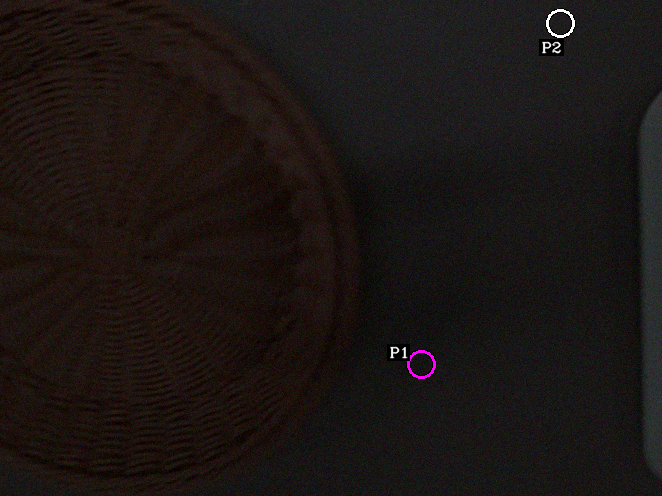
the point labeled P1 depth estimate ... 43.6 cm
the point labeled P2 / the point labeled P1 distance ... 21.5 cm
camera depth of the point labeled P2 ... 38.0 cm
